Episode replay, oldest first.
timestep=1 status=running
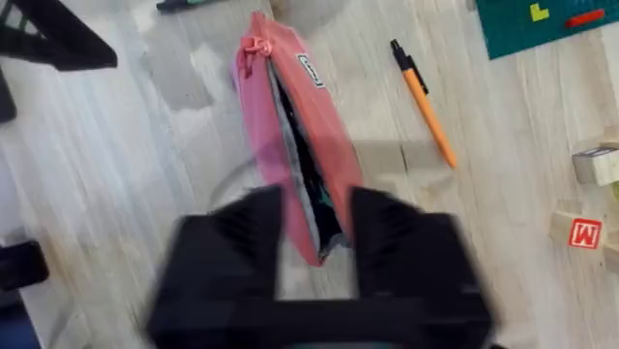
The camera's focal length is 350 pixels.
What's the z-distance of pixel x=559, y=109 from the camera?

about 37.2 centimetres

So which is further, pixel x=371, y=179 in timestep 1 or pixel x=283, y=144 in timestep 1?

pixel x=371, y=179 in timestep 1

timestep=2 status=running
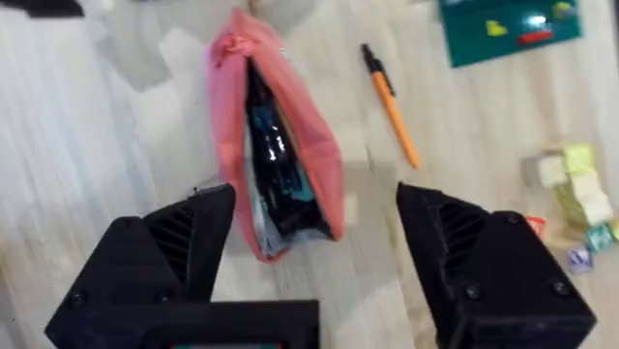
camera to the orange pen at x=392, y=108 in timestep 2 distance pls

about 38.2 centimetres

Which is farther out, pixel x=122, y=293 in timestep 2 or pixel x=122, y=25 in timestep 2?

pixel x=122, y=25 in timestep 2

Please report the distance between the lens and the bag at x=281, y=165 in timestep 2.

about 34.6 centimetres

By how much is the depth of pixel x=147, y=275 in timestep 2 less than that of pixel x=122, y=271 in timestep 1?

27.6 centimetres

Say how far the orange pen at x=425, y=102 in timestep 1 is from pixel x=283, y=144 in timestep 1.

about 16.6 centimetres

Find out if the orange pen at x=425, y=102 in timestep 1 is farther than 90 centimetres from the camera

no

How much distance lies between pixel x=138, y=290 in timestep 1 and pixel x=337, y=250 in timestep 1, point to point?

about 22.6 centimetres

